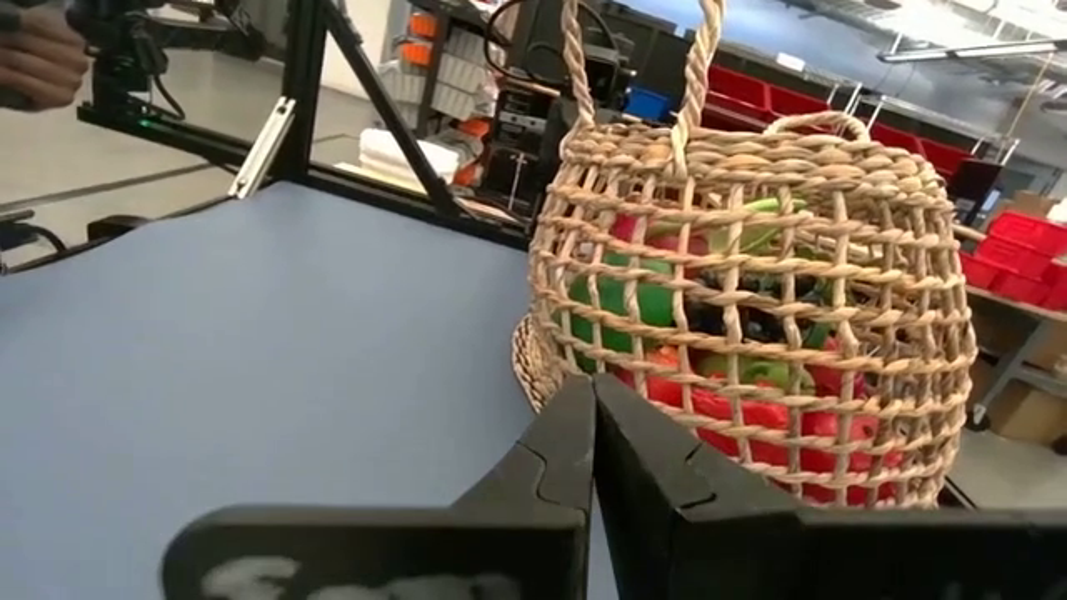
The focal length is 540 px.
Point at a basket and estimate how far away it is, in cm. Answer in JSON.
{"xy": [746, 280], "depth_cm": 27.0}
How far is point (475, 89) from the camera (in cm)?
257.3
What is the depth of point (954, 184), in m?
3.647
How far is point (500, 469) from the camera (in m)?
0.066
